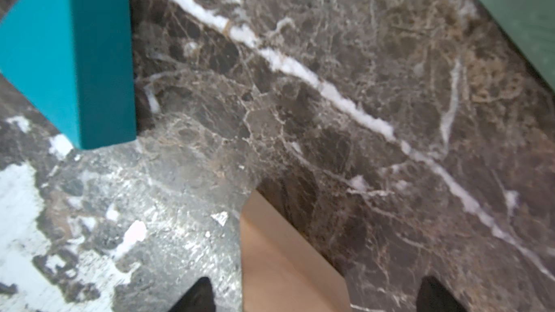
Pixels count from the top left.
TCP correction for the tan triangle at x=287, y=272 (cm; use signs: + is right and up): (-1.1, 0.5)
